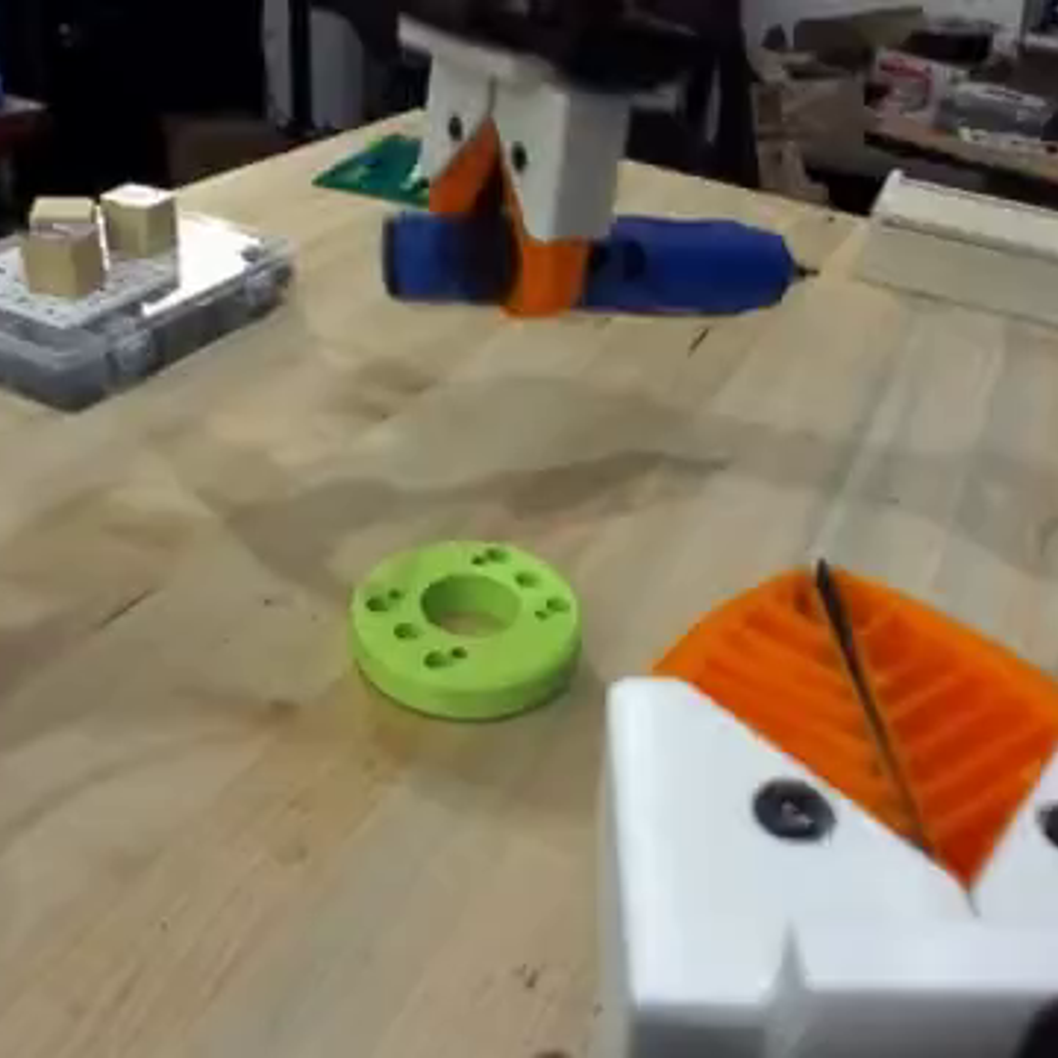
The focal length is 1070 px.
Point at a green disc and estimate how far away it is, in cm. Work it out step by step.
Position in the image: (462, 606)
Opposite edges: (354, 630), (577, 630)
Apparent size = 577 - 354 = 223 px
Real size: about 9.3 cm
Depth = focal length * real size / apparent size = 1070 * 9.3 / 223 = 44.6 cm
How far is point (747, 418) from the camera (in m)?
0.67
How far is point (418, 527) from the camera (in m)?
0.54
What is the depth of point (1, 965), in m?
0.33
